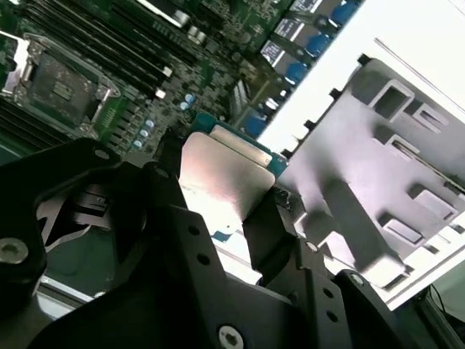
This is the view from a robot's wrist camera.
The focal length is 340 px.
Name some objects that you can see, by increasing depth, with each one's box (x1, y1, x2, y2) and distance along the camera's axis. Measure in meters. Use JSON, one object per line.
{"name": "black memory slot", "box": [111, 3, 198, 66], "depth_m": 0.304}
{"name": "black memory slot", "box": [25, 5, 156, 98], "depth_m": 0.307}
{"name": "black memory slot", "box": [60, 1, 168, 74], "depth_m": 0.316}

